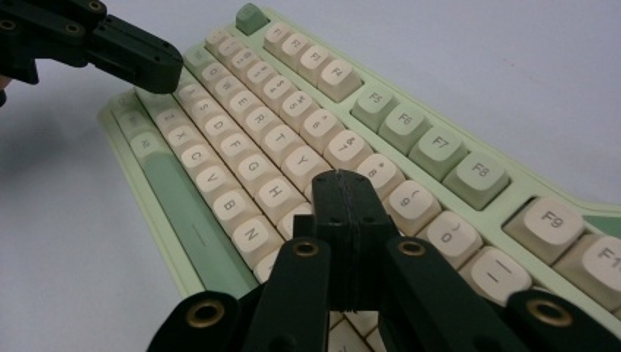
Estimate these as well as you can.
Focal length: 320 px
line length pixel 497,294 to pixel 69,19 (mm): 211
pixel 365,137 distance from viewpoint (mm): 151
pixel 497,294 camera depth (mm): 101
pixel 69,19-to-pixel 126,213 depth gap (mm): 38
pixel 192,200 or pixel 101,219 in front: pixel 192,200
lens-to-pixel 175,81 distance (mm): 168
